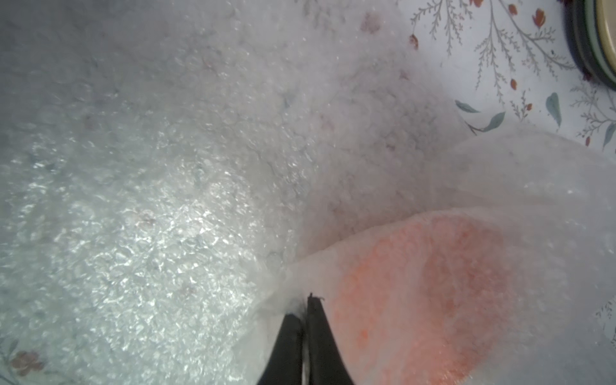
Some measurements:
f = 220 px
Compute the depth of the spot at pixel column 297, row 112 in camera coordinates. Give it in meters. 0.160 meters
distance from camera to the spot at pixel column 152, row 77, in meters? 0.139 meters
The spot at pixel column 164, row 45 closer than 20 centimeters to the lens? yes
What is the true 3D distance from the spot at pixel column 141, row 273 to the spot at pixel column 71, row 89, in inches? 4.5 inches
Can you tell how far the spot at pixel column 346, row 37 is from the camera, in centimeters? 16.5 centimeters
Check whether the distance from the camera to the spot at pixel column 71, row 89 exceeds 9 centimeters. yes
